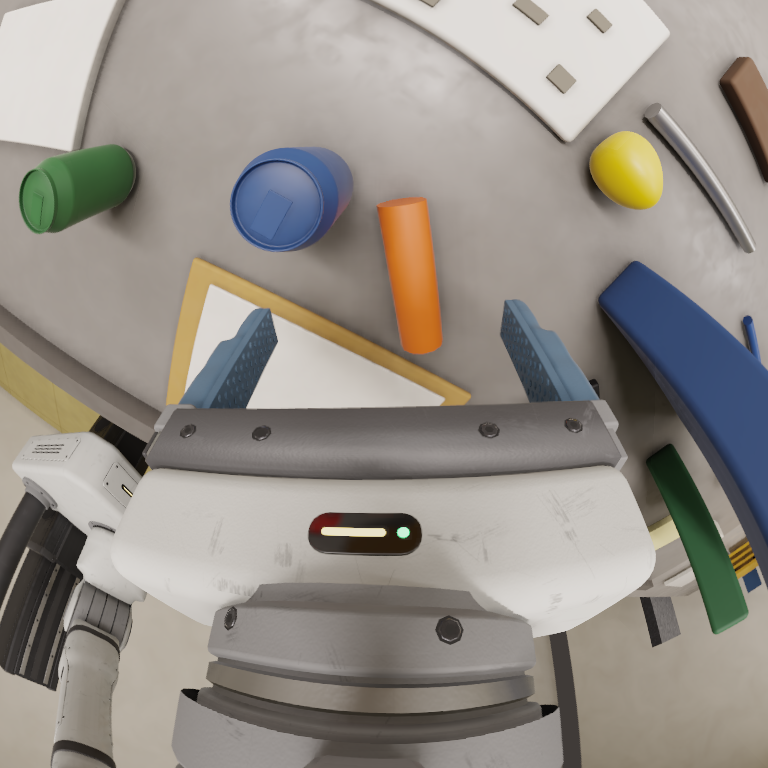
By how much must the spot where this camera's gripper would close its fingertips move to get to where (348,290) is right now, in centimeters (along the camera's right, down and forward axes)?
(-3.1, -4.8, 12.3)

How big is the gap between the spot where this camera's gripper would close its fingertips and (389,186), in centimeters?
13.4

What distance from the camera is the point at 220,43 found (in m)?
0.146

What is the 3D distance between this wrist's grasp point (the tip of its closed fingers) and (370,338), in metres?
0.154

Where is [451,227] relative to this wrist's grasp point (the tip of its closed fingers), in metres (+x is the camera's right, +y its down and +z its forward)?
(0.051, -0.091, 0.086)

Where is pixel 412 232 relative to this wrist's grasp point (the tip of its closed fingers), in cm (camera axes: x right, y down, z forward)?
(1.8, -7.2, 5.8)

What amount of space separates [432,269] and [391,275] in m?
0.031

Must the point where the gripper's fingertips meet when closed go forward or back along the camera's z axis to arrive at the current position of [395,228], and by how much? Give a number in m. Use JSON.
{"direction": "forward", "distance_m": 0.057}

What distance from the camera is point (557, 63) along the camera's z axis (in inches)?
5.71

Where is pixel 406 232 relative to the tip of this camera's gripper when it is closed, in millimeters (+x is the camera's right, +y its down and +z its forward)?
(14, -72, 57)

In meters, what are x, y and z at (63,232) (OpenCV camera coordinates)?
(-0.343, -0.162, 0.229)

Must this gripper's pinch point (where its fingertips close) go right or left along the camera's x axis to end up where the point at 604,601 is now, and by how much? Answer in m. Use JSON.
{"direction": "right", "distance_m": 0.040}

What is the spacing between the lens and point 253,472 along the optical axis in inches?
2.62

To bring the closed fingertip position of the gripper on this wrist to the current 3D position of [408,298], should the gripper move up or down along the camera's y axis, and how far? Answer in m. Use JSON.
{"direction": "up", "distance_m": 0.033}

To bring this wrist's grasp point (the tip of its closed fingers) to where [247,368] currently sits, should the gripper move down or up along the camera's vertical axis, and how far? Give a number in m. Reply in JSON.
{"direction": "down", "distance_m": 0.024}

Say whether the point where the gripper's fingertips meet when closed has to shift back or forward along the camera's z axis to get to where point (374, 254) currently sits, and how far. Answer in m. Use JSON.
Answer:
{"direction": "forward", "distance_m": 0.103}

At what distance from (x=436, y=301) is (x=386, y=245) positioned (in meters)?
0.059

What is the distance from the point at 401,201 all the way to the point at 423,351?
0.119 metres

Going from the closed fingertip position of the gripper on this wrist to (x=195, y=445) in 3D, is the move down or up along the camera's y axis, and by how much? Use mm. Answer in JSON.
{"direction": "down", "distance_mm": 45}

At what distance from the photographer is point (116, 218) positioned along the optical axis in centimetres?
23.0
